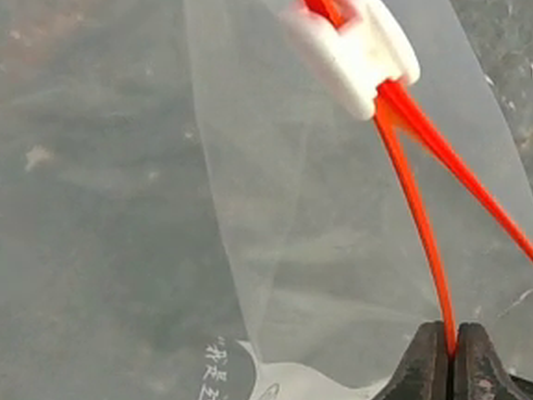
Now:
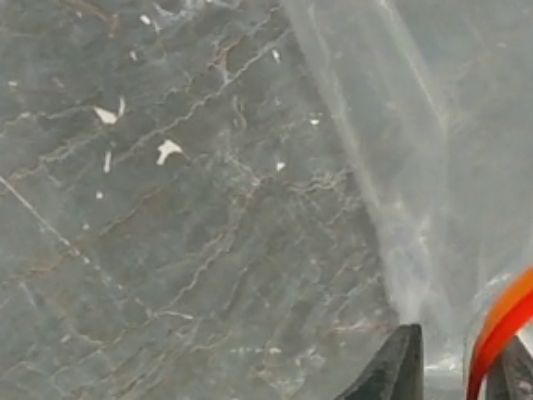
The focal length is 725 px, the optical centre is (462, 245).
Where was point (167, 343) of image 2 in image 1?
[31, 343]
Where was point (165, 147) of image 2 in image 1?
[33, 154]
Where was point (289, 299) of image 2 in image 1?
[160, 302]
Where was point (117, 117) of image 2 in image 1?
out of view
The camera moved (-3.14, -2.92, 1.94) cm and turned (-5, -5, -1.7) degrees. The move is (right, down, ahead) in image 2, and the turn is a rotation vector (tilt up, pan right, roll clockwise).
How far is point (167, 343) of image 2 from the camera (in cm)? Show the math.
In image 1: (31, 343)
Lens distortion: too large to triangulate
Depth: about 27.8 cm
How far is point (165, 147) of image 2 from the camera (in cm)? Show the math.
In image 1: (33, 154)
Lens distortion: too large to triangulate
Depth: about 28.3 cm
